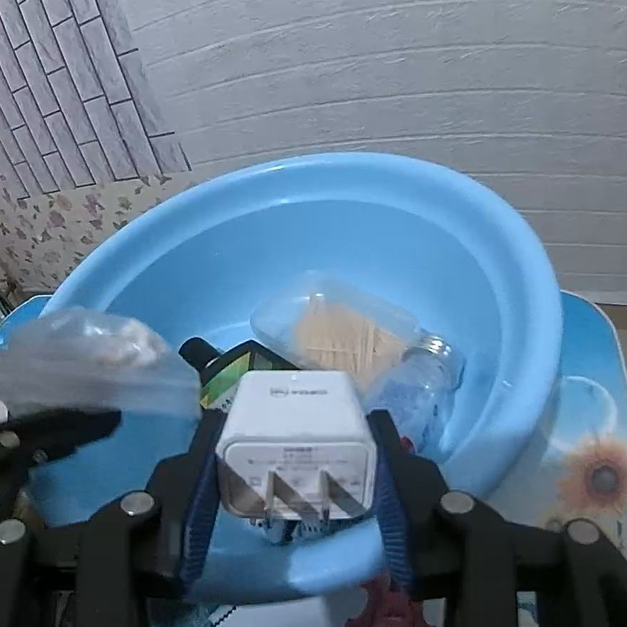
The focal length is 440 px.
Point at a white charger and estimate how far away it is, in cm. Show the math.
Location: (296, 450)
Edge pixels: (217, 445), (375, 445)
Size in pixels = 375 - 217 = 158 px
True size ≈ 3.8 cm
Depth = focal length × true size / size in pixels = 440 × 3.8 / 158 = 10.6 cm
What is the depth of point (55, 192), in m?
1.019
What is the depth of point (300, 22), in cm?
57.5
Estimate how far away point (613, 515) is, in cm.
14.8
